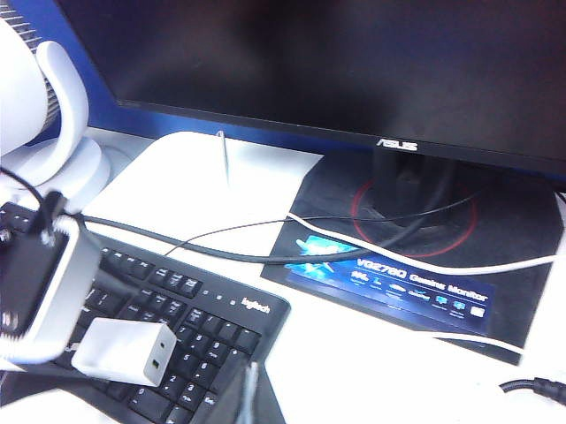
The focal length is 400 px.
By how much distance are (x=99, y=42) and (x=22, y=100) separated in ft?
0.633

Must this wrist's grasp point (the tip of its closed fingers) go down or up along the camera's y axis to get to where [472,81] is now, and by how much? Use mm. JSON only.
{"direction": "up", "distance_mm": 113}

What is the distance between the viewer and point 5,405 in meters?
0.253

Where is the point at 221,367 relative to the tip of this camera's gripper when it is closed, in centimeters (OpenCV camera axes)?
(-4.6, 9.4, 24.0)

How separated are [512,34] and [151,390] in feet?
1.162

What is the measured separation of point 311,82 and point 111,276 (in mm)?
219

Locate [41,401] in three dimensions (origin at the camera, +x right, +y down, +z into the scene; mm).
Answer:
(-224, 173, 364)

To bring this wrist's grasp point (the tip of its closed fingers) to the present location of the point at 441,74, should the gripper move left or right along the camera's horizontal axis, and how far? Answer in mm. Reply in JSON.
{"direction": "right", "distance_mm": 102}

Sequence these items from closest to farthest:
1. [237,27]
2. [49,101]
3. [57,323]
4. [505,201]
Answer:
[57,323], [237,27], [505,201], [49,101]

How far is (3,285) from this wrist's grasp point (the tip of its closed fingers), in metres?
0.192

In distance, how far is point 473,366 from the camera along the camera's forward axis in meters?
0.320

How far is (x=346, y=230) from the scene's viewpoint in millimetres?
424

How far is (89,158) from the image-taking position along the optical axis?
0.634 meters

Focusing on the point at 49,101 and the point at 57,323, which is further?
the point at 49,101

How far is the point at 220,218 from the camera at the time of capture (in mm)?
486

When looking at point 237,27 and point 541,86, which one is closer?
point 541,86

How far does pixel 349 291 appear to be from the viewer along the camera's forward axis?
378 millimetres

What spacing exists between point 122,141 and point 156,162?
16.9 centimetres

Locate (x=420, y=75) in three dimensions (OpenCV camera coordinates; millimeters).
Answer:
(82, -84, 250)

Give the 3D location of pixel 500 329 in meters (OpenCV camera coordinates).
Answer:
(0.173, 0.097, 0.329)

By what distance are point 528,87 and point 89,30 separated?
35.2cm

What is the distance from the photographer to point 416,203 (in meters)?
0.378

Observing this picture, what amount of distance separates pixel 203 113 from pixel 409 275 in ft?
0.809

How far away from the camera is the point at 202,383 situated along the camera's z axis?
12.98 inches

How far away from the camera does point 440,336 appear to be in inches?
13.16

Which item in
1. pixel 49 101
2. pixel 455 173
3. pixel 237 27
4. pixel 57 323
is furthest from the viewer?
pixel 49 101
